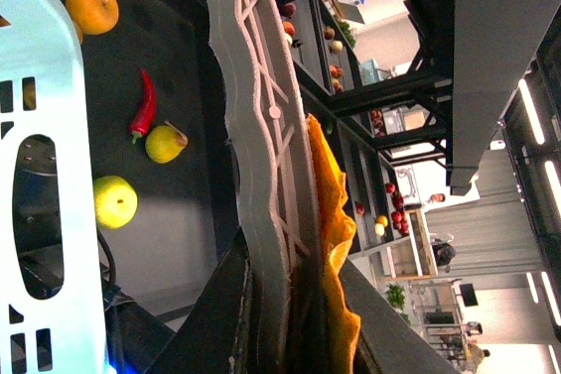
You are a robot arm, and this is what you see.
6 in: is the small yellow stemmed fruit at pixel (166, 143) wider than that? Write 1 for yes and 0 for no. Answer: 0
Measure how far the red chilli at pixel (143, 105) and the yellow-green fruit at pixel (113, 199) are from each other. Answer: 9.4 in
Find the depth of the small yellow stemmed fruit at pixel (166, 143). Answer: 28.8 in
